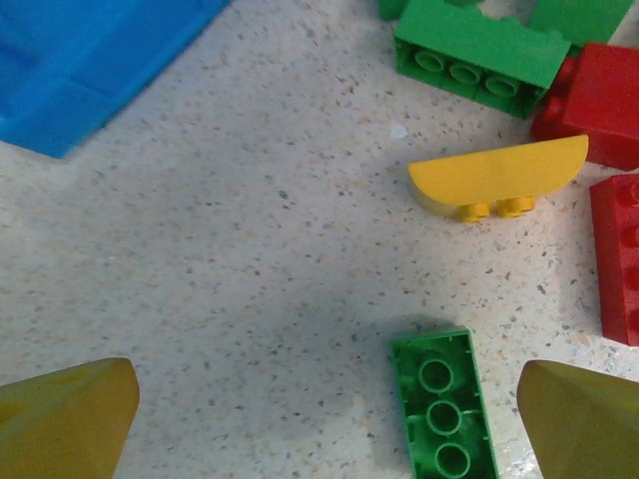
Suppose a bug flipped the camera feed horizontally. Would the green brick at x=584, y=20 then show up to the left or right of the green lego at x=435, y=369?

left

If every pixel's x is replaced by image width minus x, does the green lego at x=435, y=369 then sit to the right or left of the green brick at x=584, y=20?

right

